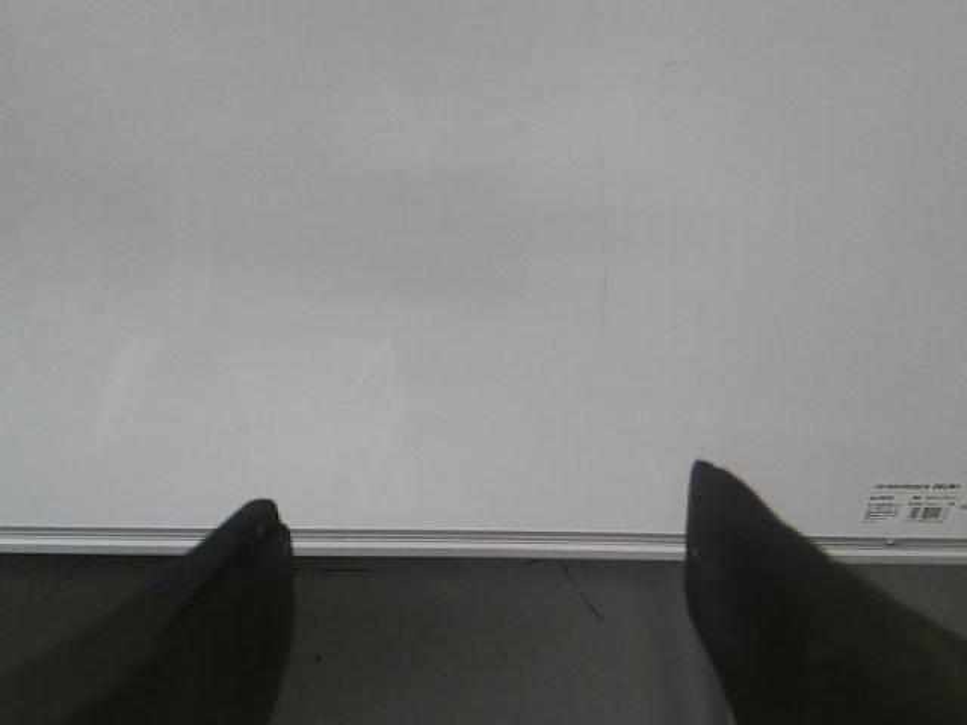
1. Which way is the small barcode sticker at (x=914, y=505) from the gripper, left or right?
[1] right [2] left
[1]
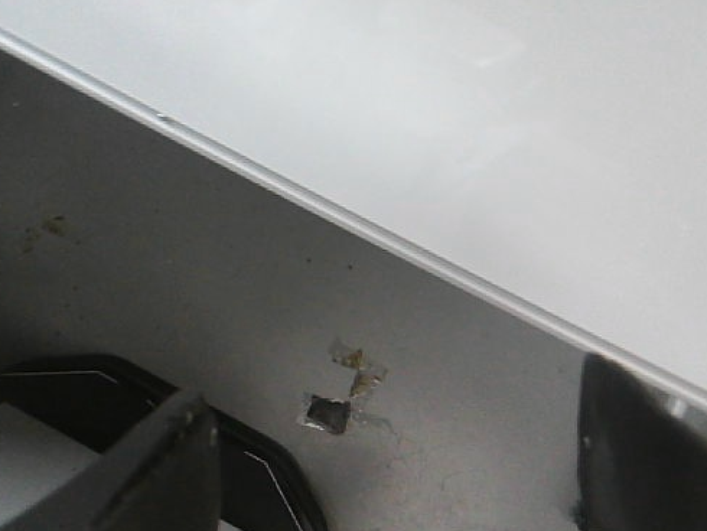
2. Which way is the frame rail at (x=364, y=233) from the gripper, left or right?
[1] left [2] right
[1]
